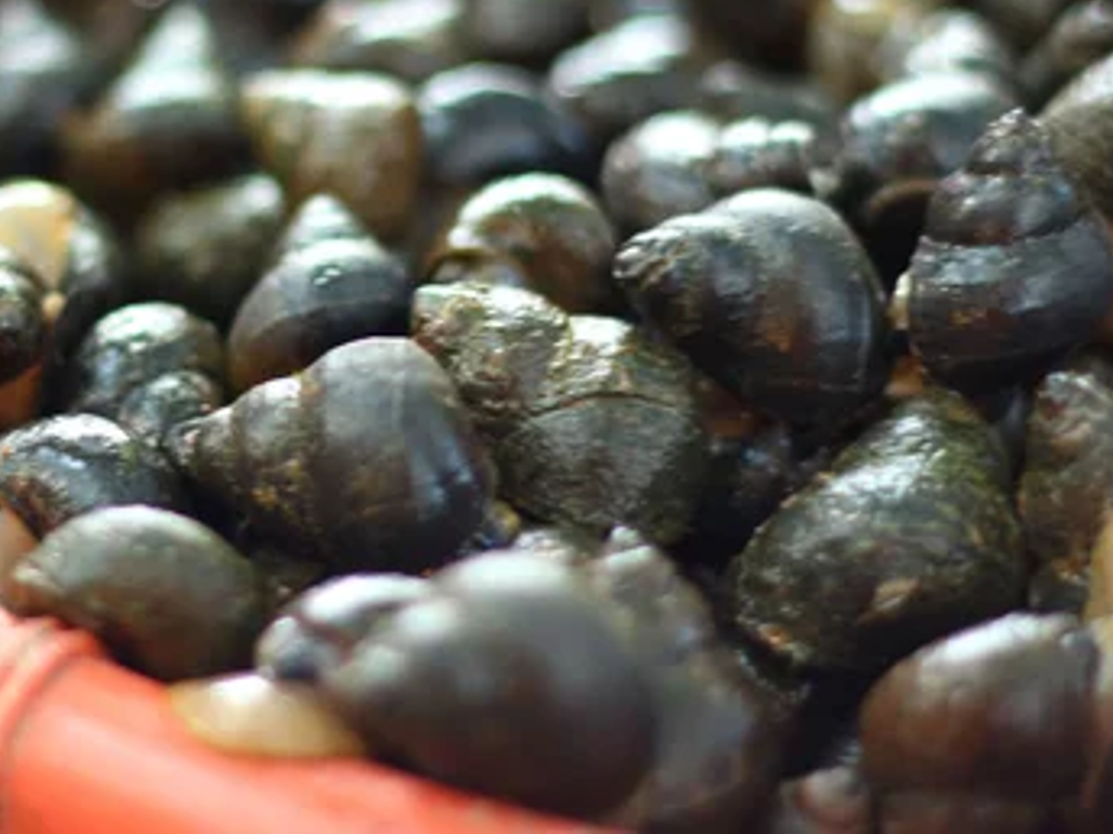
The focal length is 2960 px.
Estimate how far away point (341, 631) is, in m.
0.251
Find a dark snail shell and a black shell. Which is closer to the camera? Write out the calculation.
Dark snail shell: at (347, 460), depth ≈ 26.6 cm
Black shell: at (506, 686), depth ≈ 24.2 cm
Compare the depths: 24.2 < 26.6
Answer: black shell
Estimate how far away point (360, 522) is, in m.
0.266
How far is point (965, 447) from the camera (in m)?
0.274
